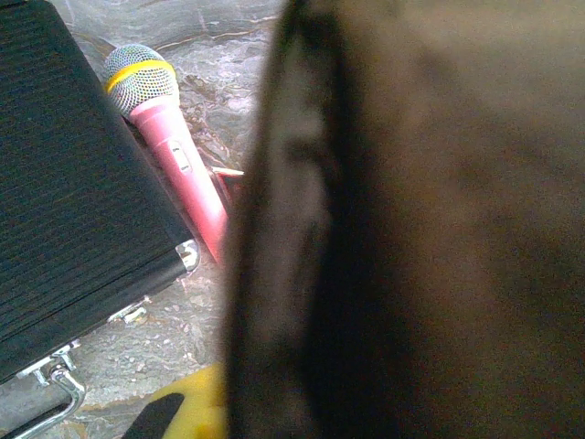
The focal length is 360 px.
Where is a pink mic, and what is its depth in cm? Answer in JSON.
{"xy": [143, 87], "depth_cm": 24.9}
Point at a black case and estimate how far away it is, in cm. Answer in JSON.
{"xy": [92, 229], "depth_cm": 19.8}
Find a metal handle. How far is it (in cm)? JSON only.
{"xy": [59, 375], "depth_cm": 20.8}
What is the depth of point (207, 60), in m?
0.323
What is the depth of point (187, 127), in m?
0.273
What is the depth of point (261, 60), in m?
0.340
